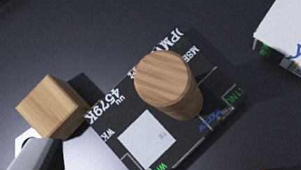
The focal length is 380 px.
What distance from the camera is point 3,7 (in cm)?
31.8

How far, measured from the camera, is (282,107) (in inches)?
10.27

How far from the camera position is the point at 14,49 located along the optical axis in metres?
0.309

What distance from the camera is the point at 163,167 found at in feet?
0.820

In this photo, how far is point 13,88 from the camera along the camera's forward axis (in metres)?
0.304

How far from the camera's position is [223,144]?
0.265 m

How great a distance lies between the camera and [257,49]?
262 millimetres
